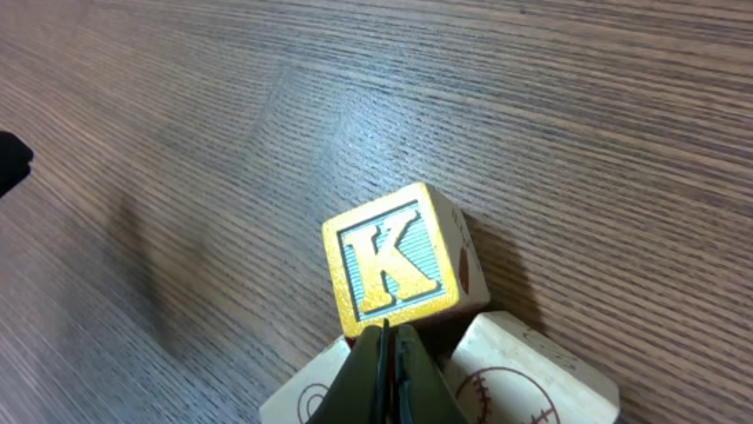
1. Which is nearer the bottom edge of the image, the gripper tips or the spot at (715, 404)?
The spot at (715, 404) is nearer the bottom of the image than the gripper tips.
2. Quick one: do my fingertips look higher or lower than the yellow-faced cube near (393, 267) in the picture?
In the picture, the fingertips appear lower than the yellow-faced cube near (393, 267).
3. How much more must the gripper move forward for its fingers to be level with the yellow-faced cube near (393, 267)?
Something like 1.3 centimeters.
